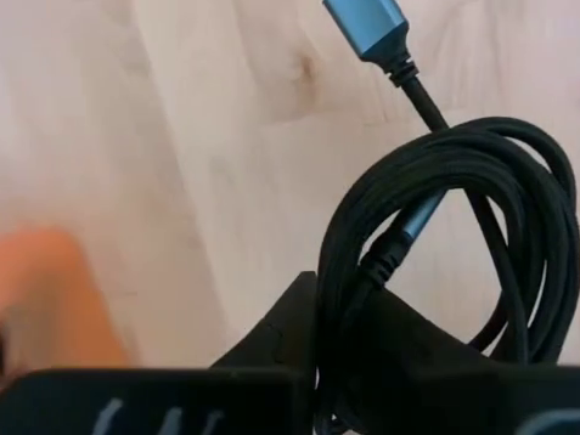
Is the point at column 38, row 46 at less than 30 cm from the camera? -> yes
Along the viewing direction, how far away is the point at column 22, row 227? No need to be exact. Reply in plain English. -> It's 22 cm away.
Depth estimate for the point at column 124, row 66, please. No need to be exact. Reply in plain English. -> Estimated at 19 cm.
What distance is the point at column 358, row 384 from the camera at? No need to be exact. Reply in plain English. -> The camera is 8 cm from the point at column 358, row 384.
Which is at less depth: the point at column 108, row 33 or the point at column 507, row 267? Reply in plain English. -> the point at column 507, row 267
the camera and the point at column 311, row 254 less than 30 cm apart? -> yes
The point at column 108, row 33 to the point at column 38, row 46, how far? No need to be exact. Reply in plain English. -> About 4 cm, straight-line.
